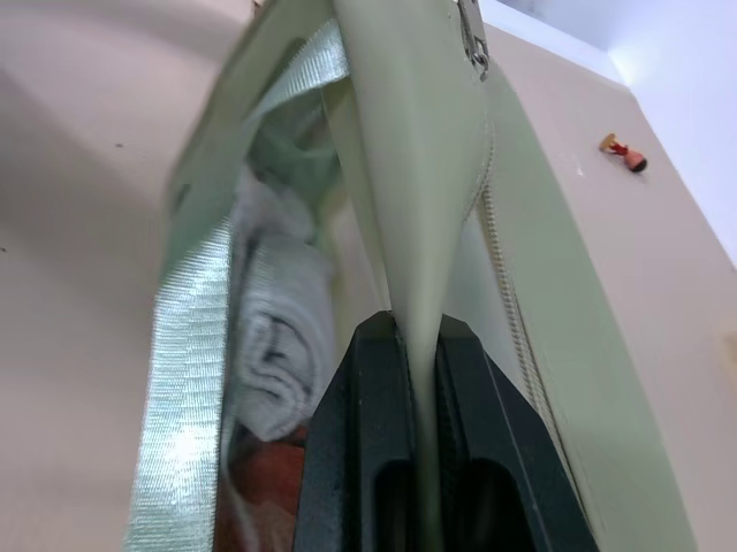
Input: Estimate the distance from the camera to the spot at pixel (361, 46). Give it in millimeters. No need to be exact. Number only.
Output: 97
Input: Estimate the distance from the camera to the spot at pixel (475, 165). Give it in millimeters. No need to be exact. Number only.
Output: 103
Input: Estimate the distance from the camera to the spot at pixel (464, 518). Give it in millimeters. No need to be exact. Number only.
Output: 63
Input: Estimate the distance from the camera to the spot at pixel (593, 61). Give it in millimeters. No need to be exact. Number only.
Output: 781
